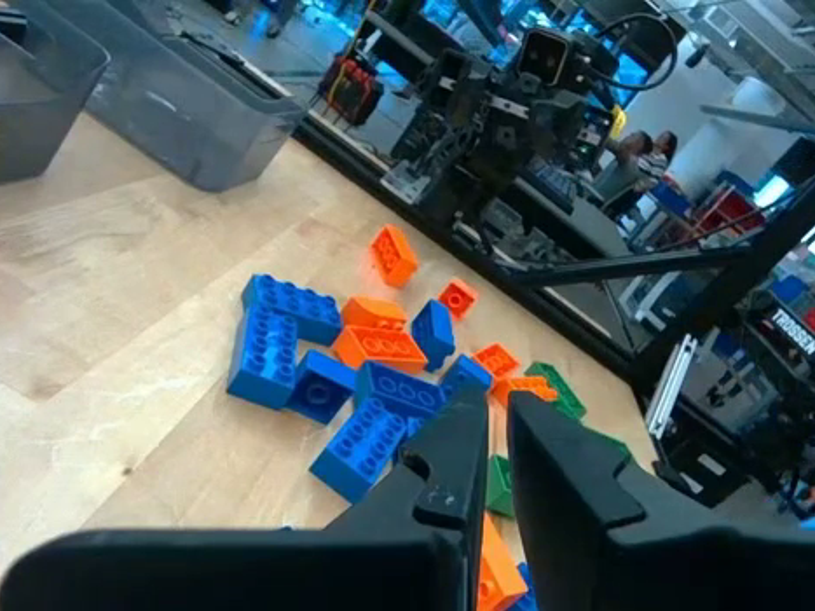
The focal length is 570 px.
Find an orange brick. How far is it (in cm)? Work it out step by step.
Pixel: (365, 313)
Edge pixels: (342, 310), (405, 316)
Span in the image = sqrt((405 - 342)^2 + (316 - 310)^2) = 63 px
True span: about 5.0 cm
Depth = focal length * true span / span in the image = 570 * 5.0 / 63 = 45.2 cm
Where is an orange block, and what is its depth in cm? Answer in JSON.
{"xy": [397, 262], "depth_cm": 56.0}
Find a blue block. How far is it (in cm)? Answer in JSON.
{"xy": [355, 456], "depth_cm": 30.6}
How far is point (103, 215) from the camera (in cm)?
36.1
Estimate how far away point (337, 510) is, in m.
0.295
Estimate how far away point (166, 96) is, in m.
0.430
